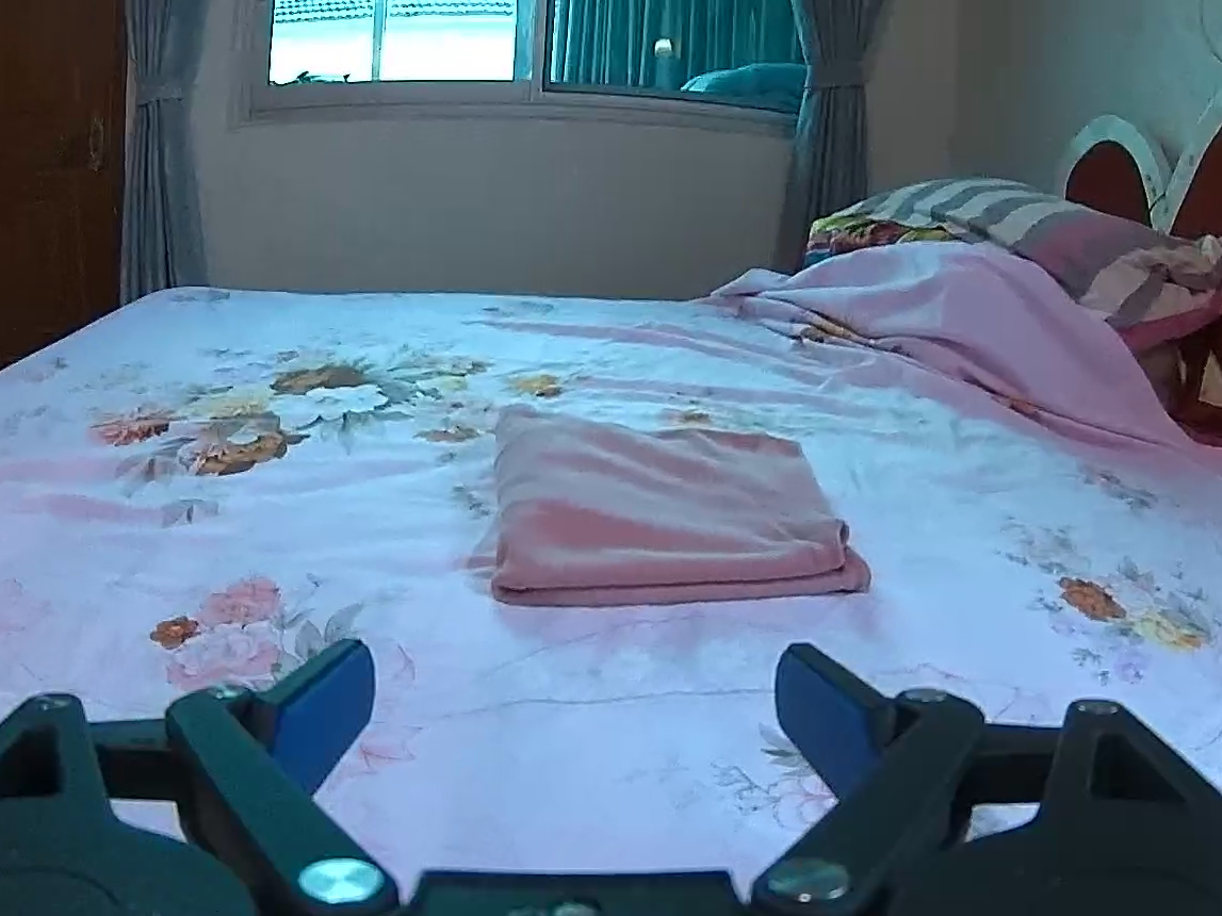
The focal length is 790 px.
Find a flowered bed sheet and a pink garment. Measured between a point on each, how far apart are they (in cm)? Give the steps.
Flowered bed sheet: at (64, 511), depth ≈ 54.6 cm
Pink garment: at (667, 512), depth ≈ 54.4 cm
Difference in the image plane ≈ 48.2 cm
Depth difference = 54.6 - 54.4 = 0.2 cm
Straight-line distance = √(difference in the image plane² + depth difference²) = √(48.2² + 0.2²) = 48.2 cm
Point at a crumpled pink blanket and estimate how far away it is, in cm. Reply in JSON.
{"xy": [972, 319], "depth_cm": 90.4}
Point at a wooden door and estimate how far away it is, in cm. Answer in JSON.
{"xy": [32, 115], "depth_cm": 171.0}
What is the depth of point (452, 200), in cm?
192.0
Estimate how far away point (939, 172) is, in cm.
192.2
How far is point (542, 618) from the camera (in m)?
0.469
